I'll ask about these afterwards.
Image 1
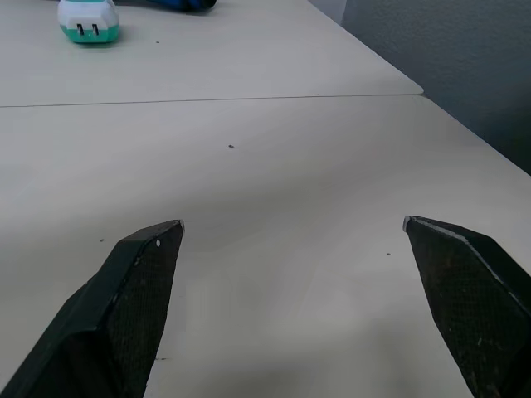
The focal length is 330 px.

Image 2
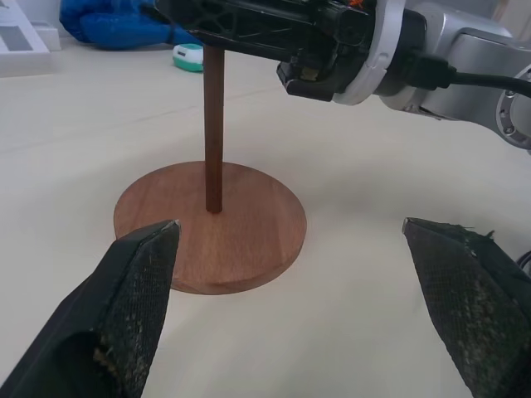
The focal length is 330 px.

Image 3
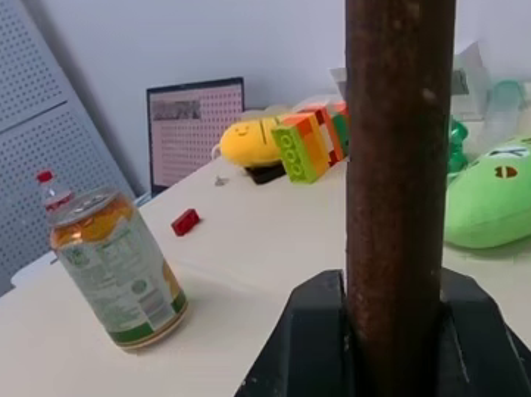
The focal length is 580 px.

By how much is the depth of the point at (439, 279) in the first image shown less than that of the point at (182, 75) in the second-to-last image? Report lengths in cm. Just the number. 42.3
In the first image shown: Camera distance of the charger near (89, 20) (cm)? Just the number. 30.0
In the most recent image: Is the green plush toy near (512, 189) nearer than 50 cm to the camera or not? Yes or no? yes
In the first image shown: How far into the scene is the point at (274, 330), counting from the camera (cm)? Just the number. 12.6
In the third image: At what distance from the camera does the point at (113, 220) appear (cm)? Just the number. 41.3
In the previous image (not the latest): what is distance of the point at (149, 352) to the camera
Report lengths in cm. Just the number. 7.4
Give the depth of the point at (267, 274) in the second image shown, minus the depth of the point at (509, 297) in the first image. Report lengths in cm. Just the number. 13.8
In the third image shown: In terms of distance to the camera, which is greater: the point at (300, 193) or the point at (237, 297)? point at (300, 193)
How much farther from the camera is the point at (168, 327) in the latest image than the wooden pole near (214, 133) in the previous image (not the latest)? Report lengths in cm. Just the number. 24.9
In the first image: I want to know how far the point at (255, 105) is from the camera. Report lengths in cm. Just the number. 28.3
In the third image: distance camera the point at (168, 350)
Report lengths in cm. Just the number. 41.8
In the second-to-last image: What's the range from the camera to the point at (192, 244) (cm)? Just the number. 20.7
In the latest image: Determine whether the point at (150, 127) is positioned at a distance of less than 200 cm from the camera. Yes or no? yes
